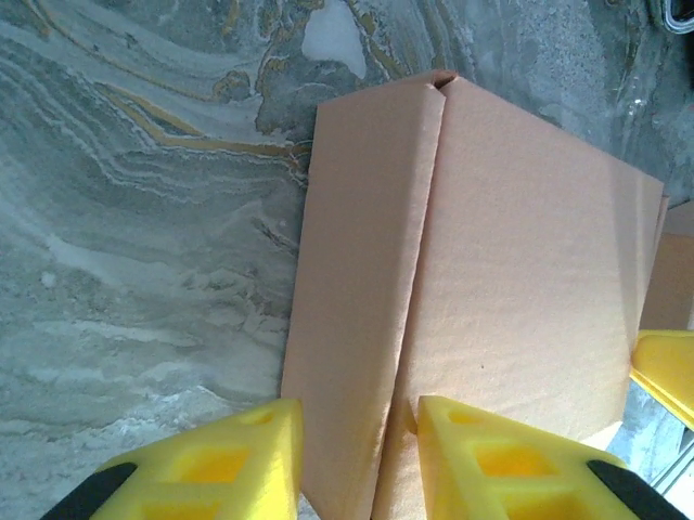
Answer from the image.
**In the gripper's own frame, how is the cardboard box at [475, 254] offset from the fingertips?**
27 millimeters right, 31 millimeters up and 21 millimeters forward

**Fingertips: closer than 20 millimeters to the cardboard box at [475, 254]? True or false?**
false

